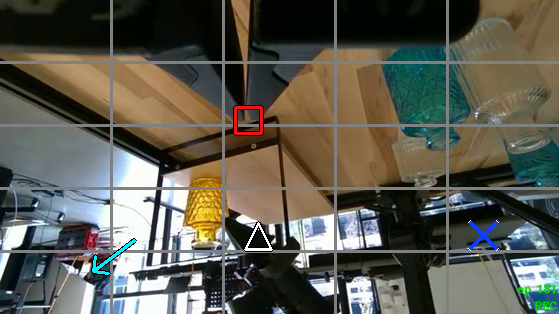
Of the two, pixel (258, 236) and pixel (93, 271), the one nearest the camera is pixel (258, 236).
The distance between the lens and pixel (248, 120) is 0.40 m.
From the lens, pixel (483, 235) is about 1.07 m away.
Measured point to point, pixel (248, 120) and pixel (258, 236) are 0.17 m apart.
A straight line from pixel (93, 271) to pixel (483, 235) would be 5.15 m long.
